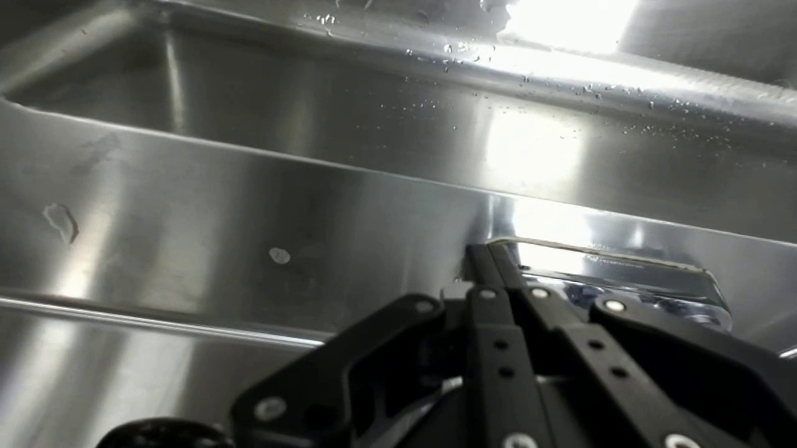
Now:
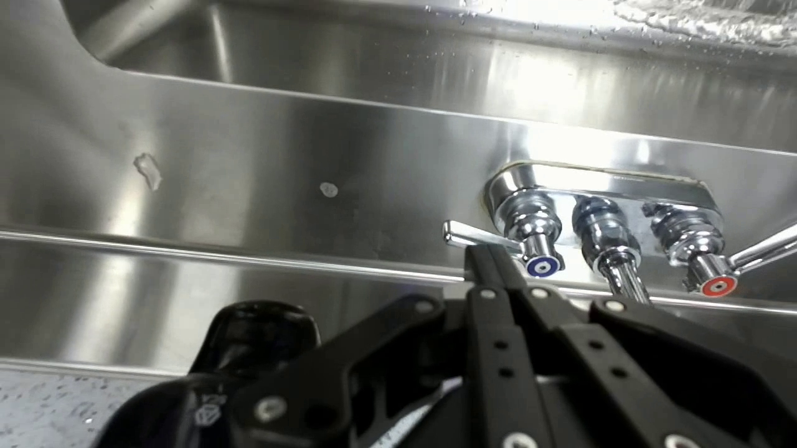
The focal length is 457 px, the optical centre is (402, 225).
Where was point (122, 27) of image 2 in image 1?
[38, 55]
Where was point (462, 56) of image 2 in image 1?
[444, 110]
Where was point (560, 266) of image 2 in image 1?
hidden
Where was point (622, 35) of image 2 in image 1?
[616, 95]
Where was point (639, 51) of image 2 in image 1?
[634, 113]
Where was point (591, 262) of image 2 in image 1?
hidden
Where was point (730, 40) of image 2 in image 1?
[731, 107]
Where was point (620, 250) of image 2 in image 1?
hidden
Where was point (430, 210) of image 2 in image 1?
[398, 284]
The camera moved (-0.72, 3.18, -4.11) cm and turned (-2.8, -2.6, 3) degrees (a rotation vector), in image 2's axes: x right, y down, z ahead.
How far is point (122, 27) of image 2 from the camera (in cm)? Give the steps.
Match in image 1: (38, 55)
Lens distortion: small
Without the rotation = (38, 55) rotated by (2.8, 2.6, -3) degrees = (56, 54)
Shift in x = 56 − 122 = -66 px
Pixels from centre = 56 − 402 = -346 px
Depth = (focal length × move right − pixels from centre × move ahead) / shift = (457 × (-0.72) − (-346) × (-4.11)) / (-66) = (-329.04 − 1422.06) / (-66) = -1751.1 / (-66) = 26.5 cm
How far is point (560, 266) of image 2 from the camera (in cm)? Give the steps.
Match in image 1: hidden, so can't triangulate
Estimated depth ≈ 25.6 cm
